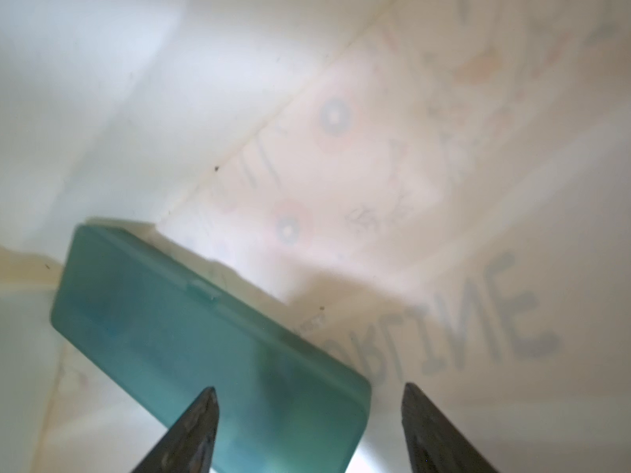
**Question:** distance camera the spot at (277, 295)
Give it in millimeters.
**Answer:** 130

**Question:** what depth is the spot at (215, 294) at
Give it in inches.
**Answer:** 5.0

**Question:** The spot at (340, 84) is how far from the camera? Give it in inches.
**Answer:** 4.5

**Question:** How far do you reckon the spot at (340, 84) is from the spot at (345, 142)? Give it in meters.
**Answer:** 0.023

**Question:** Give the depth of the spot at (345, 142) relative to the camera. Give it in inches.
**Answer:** 4.6

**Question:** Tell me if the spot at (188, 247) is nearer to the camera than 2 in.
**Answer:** Nope.

